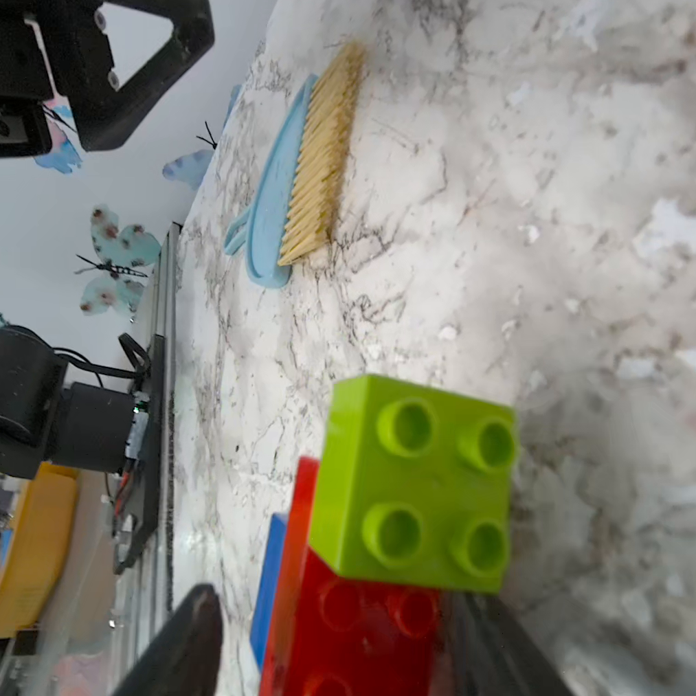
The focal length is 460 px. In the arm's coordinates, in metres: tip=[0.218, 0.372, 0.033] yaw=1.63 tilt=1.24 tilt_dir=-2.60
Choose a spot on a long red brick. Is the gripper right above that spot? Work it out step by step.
Long red brick: pixel (351, 653)
Going straight down, the gripper lands at: (329, 611)
Offset right in the picture ~ 0.007 m
Offset up in the picture ~ -0.006 m
Picture right, in the arm's axes = (cos(yaw), sin(yaw)) = (cos(1.63), sin(1.63)) = (-0.059, 0.998)
Picture up, in the arm's axes = (-sin(yaw), cos(yaw)) = (-0.998, -0.059)
Move = offset right * picture right + offset up * picture up = 0.007 * (-0.059, 0.998) + (-0.006) * (-0.998, -0.059) = (0.006, 0.007) m
New position = tip + move = (0.218, 0.372) + (0.006, 0.007) = (0.224, 0.379) m
Distance to move = sqrt(0.006**2 + 0.007**2) = 0.009 m
Lined up (within 0.02 m)? 0.009 < 0.02, so yes
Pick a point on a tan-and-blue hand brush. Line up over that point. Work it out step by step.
Tan-and-blue hand brush: pixel (305, 167)
Going straight down, the gripper lands at: (329, 611)
Offset right in the picture ~ -0.053 m
Offset up in the picture ~ 0.192 m
Picture right, in the arm's axes = (cos(yaw), sin(yaw)) = (cos(1.63), sin(1.63)) = (-0.059, 0.998)
Picture up, in the arm's axes = (-sin(yaw), cos(yaw)) = (-0.998, -0.059)
Move = offset right * picture right + offset up * picture up = -0.053 * (-0.059, 0.998) + 0.192 * (-0.998, -0.059) = (-0.188, -0.064) m
New position = tip + move = (0.218, 0.372) + (-0.188, -0.064) = (0.030, 0.308) m
Distance to move = sqrt((-0.188)**2 + (-0.064)**2) = 0.199 m
Lined up before moving (within 0.02 m)? 0.199 >= 0.02, so no
